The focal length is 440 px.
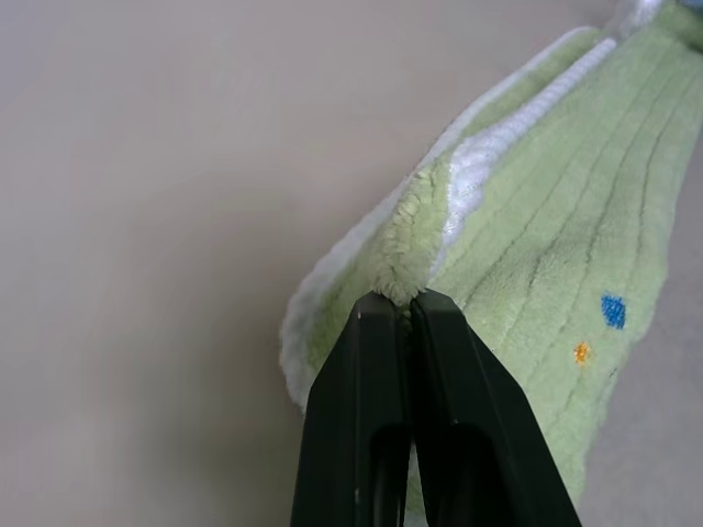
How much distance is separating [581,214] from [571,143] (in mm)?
40

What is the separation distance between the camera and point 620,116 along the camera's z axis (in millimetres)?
206

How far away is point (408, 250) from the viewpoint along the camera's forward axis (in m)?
0.09

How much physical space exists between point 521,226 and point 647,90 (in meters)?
0.16

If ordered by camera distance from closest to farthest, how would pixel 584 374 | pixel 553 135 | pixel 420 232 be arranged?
pixel 420 232 → pixel 584 374 → pixel 553 135

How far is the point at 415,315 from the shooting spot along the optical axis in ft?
0.26

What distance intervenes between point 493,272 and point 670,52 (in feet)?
0.77

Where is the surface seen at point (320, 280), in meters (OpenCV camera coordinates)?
(-0.009, 0.004, 0.126)

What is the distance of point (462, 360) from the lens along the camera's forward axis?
0.07 metres

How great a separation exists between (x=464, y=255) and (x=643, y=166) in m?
0.13

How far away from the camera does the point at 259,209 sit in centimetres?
17.8

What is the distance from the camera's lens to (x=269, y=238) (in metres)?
0.17

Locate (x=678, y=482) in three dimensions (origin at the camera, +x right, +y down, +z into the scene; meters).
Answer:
(0.119, 0.079, 0.156)

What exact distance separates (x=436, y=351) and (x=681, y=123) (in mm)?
239

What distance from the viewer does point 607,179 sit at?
17.7cm

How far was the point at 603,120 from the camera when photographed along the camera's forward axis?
19.9cm

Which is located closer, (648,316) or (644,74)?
(648,316)

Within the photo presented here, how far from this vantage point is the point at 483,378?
0.07 meters

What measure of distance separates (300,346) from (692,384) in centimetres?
16.5

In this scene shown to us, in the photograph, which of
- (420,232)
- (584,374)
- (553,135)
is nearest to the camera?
(420,232)

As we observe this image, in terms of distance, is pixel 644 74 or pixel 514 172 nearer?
pixel 514 172

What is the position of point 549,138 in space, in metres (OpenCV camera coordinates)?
(0.081, -0.052, 0.175)

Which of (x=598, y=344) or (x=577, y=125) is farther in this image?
(x=577, y=125)
